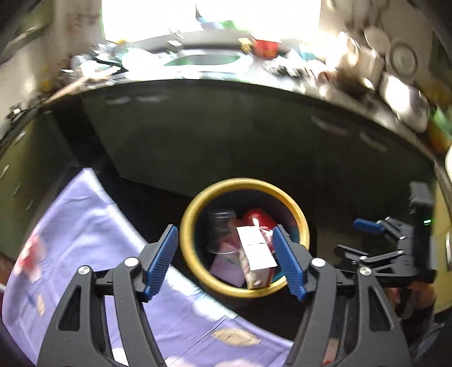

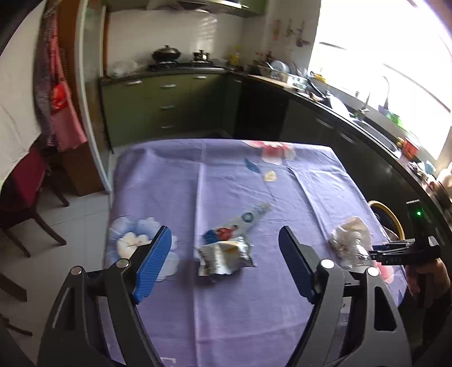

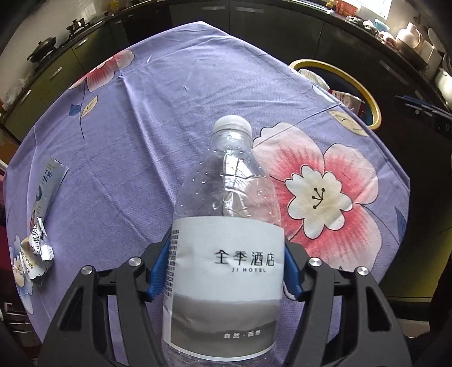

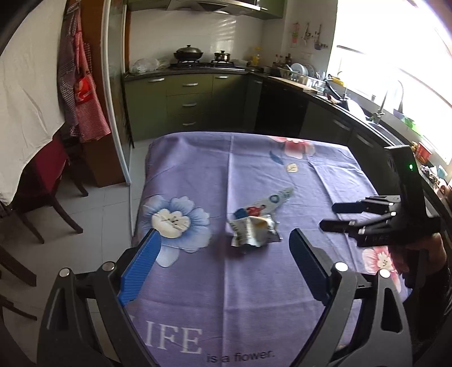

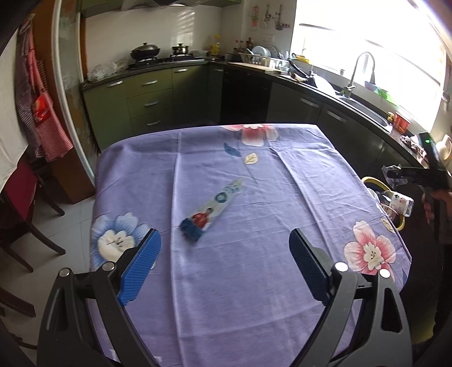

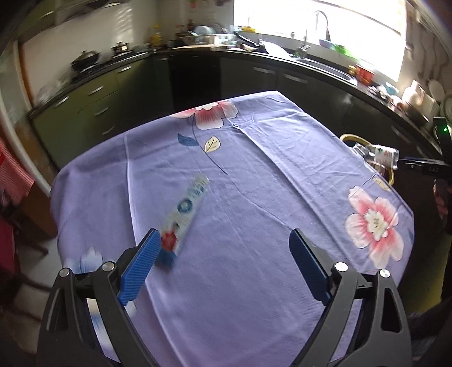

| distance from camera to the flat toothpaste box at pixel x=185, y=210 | 20.6 cm |
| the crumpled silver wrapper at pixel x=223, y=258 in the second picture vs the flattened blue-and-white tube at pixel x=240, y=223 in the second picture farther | the flattened blue-and-white tube |
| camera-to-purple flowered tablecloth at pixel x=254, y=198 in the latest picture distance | 25.0 cm |
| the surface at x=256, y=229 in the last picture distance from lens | 21.8 cm |
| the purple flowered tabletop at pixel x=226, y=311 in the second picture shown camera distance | 18.9 cm |
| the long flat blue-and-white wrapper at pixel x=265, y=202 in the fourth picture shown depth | 30.6 cm |
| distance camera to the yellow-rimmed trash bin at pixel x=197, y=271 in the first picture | 24.9 cm |
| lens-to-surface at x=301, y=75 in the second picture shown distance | 129.8 cm |
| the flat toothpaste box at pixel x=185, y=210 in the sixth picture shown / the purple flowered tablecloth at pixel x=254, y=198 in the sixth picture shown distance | 10.2 cm |
